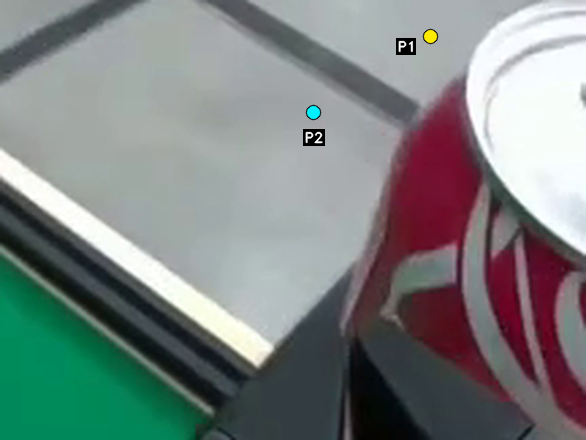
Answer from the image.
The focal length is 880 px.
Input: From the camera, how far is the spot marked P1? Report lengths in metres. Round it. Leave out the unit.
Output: 1.9
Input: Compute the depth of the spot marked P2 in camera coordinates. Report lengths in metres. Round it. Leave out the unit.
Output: 1.7
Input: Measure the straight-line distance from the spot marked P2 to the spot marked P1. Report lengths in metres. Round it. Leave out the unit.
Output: 0.4
